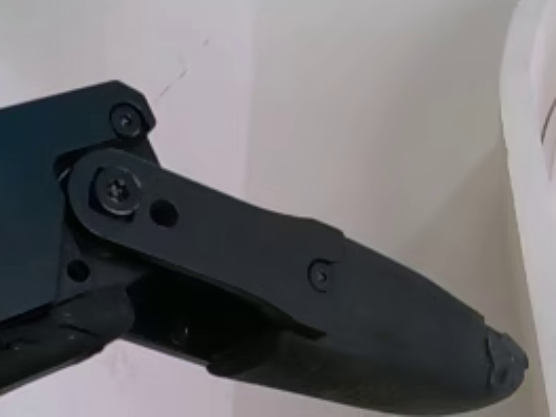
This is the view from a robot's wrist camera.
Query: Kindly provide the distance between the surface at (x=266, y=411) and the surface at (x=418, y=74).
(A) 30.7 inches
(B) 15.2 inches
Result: (B)
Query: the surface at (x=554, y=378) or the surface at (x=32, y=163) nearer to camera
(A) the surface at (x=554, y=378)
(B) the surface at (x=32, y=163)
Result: (B)
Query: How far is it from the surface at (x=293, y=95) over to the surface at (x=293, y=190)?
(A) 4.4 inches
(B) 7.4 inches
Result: (A)
